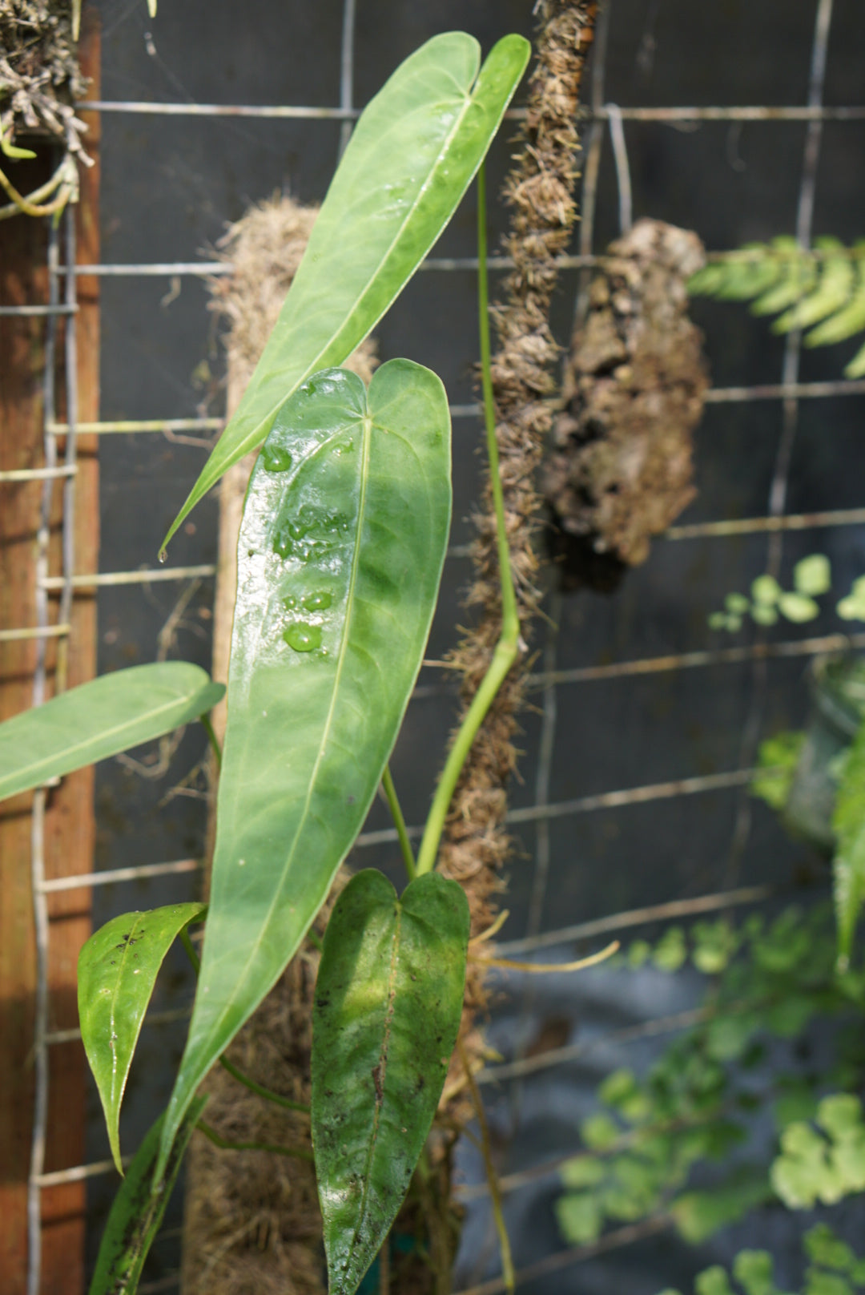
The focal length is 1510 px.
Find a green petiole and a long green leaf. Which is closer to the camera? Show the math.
Green petiole: pixel (505, 575), depth ≈ 53.2 cm
Long green leaf: pixel (319, 664), depth ≈ 41.1 cm
Comparison: 41.1 < 53.2
Closer to the camera: long green leaf
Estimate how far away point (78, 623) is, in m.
0.657
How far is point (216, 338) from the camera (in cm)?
64.7
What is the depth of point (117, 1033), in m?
0.423
